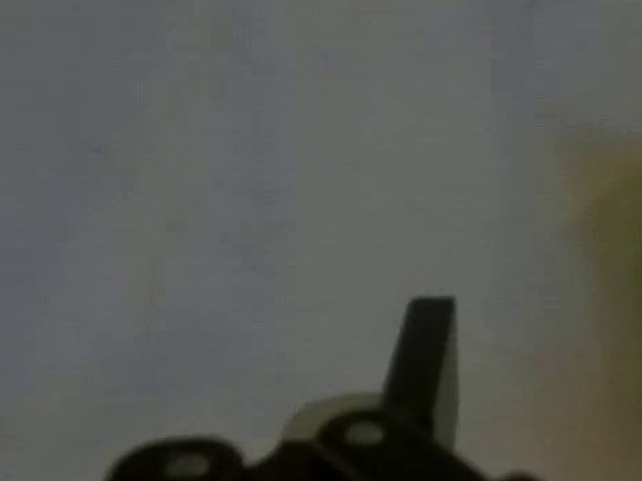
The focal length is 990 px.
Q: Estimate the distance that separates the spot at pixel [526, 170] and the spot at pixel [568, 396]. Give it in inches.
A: 2.4
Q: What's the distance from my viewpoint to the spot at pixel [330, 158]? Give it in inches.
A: 10.5
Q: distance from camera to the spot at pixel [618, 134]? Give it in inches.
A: 9.9
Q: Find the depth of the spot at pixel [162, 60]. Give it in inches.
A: 10.7
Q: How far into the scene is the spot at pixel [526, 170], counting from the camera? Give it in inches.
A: 10.1
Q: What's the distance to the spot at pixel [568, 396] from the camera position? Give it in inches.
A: 10.3
